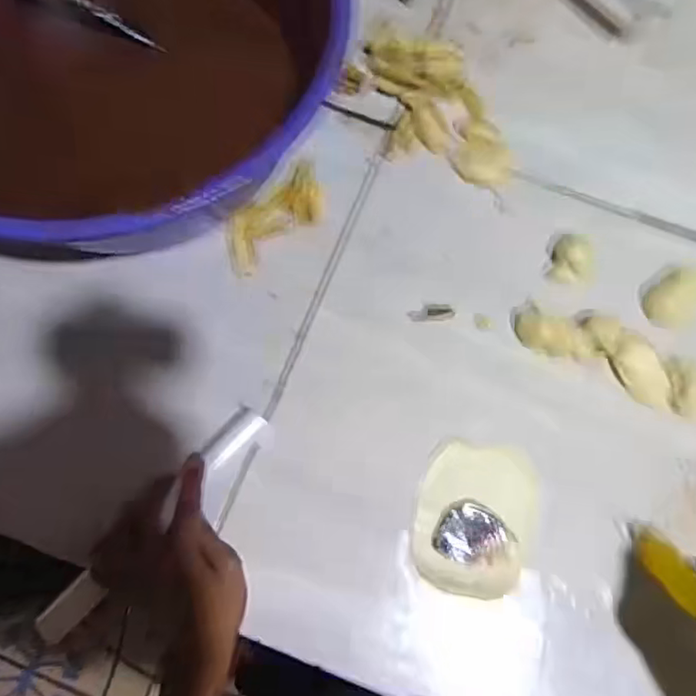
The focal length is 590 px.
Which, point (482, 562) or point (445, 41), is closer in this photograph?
point (482, 562)

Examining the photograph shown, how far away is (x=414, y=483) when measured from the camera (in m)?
0.504

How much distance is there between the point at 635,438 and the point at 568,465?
70mm

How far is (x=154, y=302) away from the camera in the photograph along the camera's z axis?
1.790 feet

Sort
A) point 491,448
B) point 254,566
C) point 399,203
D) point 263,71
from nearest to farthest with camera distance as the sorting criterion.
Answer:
point 254,566, point 491,448, point 399,203, point 263,71

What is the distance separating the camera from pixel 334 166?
1.938 feet

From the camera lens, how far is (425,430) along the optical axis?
0.512 meters

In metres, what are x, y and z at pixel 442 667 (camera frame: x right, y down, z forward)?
(0.077, 0.260, 0.477)

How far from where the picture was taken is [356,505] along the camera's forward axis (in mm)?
485

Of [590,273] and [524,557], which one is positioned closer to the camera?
[524,557]

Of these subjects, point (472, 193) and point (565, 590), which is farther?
point (472, 193)

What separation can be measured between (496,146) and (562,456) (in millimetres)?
317

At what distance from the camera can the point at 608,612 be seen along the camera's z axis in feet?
1.601

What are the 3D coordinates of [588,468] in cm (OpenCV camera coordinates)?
(21.2, 10.6, 51.5)

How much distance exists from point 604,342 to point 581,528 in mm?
167

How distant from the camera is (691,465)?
0.525 meters

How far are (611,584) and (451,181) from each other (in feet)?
1.318

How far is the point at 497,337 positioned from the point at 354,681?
31.7cm

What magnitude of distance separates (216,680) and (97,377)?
27.4 cm

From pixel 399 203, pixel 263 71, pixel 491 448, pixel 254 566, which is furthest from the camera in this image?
pixel 263 71

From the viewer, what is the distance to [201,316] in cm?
55.0

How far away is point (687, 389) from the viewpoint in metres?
0.537

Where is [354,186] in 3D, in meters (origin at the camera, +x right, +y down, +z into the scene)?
(0.007, -0.163, 0.592)
